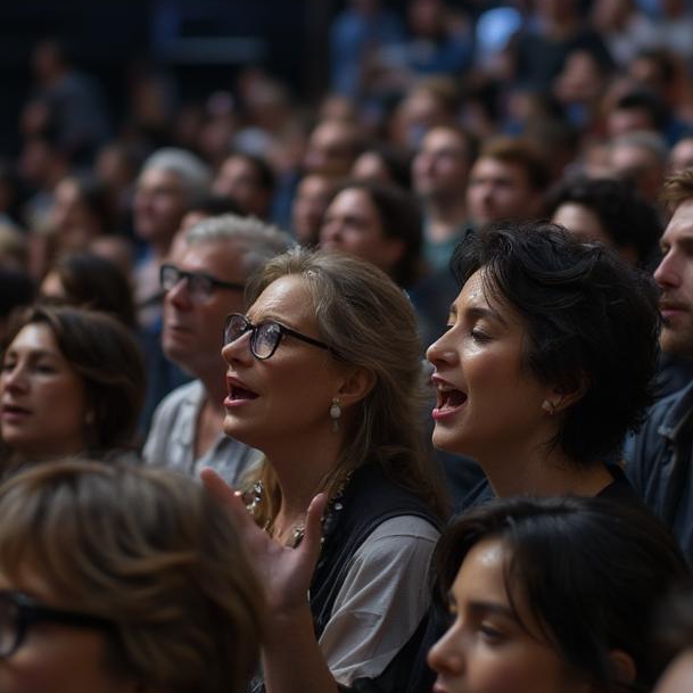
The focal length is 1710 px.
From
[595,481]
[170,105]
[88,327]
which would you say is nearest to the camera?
[595,481]

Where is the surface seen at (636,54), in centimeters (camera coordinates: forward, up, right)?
(842, 145, 144)

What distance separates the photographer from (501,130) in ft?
30.4

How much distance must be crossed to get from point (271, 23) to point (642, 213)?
9392 millimetres

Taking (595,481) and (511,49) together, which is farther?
(511,49)

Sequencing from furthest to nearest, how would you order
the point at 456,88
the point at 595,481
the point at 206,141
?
the point at 206,141, the point at 456,88, the point at 595,481

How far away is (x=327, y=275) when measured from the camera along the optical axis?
3486 millimetres

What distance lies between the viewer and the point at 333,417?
134 inches

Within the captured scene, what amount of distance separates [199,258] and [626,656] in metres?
2.56

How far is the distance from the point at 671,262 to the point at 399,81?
7.38 meters

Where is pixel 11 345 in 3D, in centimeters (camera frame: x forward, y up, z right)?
(447, 0, -88)

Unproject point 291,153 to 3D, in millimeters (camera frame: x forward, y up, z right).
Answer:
(9208, 1045, -295)

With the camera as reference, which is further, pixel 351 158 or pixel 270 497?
pixel 351 158

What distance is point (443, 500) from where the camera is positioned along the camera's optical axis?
3319 mm

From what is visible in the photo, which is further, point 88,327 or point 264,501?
point 88,327

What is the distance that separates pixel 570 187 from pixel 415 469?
67.0 inches

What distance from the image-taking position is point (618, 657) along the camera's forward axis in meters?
2.26

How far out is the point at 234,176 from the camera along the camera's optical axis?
722 cm

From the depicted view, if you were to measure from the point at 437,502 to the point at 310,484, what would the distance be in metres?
0.26

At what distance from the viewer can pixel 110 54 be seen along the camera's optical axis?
1342 cm

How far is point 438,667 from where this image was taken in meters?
2.25

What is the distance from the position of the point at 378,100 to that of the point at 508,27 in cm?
149

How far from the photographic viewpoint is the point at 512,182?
576cm
